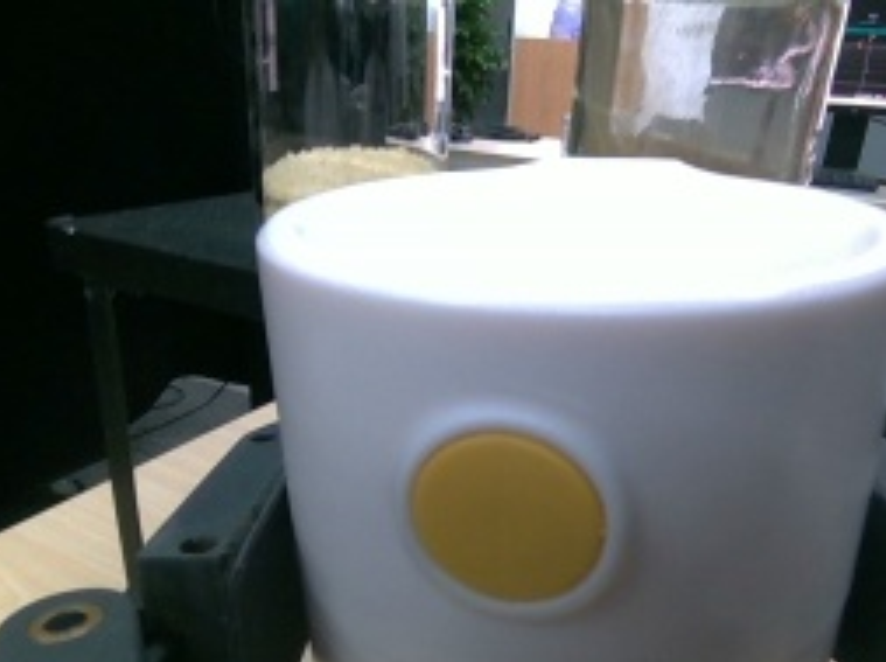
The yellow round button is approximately 1.5 cm in width.
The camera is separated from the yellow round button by 5.8 cm.
